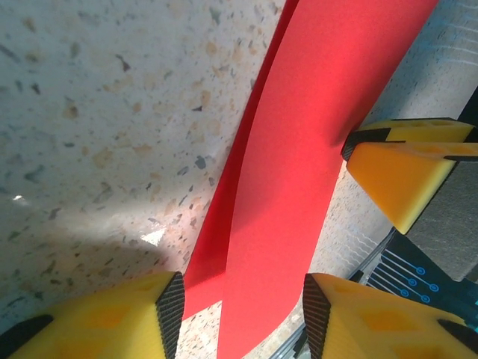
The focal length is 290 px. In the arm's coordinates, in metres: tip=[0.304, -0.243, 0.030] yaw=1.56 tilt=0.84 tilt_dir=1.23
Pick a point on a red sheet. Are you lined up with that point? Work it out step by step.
Red sheet: pixel (336, 51)
Going straight down, the gripper lands at: (201, 249)
Gap right in the image ≈ 0.067 m
Gap up in the image ≈ 0.054 m
Image right, in the arm's axes = (cos(yaw), sin(yaw)) = (cos(1.56), sin(1.56)) = (0.011, 1.000)
Image up, in the arm's axes = (-sin(yaw), cos(yaw)) = (-1.000, 0.011)
Move = gap right × image right + gap up × image up = 0.067 × (0.011, 1.000) + 0.054 × (-1.000, 0.011) = (-0.053, 0.068) m
Target = tip + move = (0.304, -0.243) + (-0.053, 0.068) = (0.251, -0.175) m
Distance to move = √((-0.053)² + 0.068²) = 0.086 m
Lined up (within 0.02 m)? 0.086 ≥ 0.02, so no
